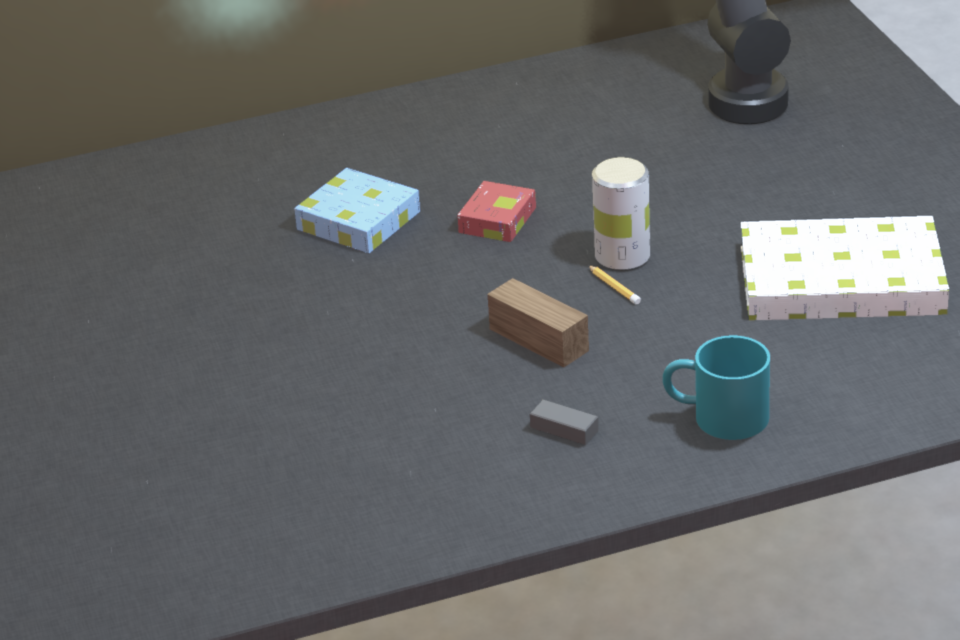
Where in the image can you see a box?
(357, 210)

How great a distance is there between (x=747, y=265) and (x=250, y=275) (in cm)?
59.7

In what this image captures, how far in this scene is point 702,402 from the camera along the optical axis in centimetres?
259.7

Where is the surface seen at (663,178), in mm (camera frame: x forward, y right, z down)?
(3045, 231, -178)

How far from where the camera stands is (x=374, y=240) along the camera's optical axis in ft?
9.66

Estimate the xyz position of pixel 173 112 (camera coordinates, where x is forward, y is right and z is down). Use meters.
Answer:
(3.188, -0.404, -0.273)

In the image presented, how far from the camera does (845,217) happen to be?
2947 millimetres

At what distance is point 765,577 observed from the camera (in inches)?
142.15

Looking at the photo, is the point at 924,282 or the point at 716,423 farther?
the point at 924,282

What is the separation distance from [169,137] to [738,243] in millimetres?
790

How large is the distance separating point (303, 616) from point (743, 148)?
3.268 feet

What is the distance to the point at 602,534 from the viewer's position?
2.49 metres

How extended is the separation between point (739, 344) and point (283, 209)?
691 mm

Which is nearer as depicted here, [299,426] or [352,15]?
[299,426]

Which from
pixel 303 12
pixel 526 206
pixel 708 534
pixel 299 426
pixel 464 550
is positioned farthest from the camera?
pixel 708 534

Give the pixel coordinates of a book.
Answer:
[843, 268]

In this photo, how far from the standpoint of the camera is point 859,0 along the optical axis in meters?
5.08

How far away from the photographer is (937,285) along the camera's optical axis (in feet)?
9.04

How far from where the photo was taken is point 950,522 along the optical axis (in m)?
3.69
